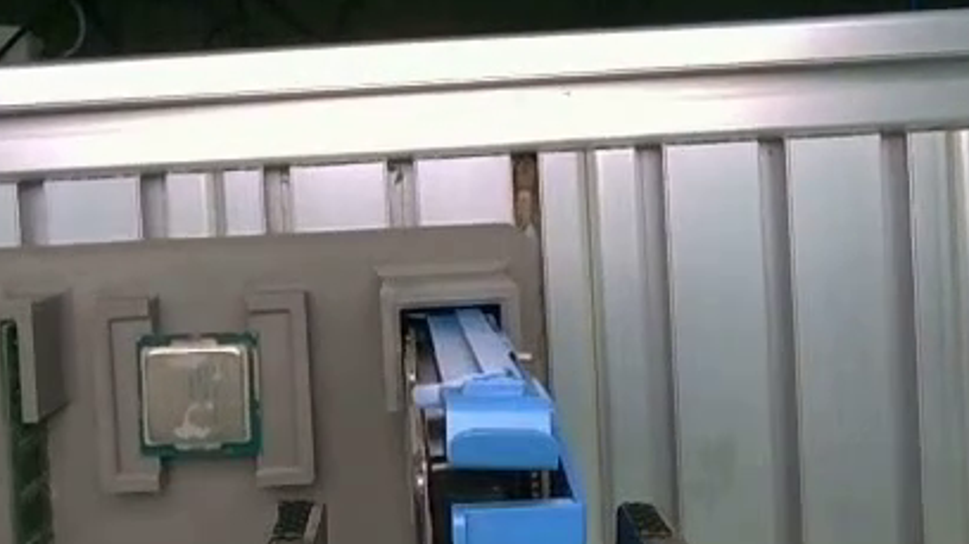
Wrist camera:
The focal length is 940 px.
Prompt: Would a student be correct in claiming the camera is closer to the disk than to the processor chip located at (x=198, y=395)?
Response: yes

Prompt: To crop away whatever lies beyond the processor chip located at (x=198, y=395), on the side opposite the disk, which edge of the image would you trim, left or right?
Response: left

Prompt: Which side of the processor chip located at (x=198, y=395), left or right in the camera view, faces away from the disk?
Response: left

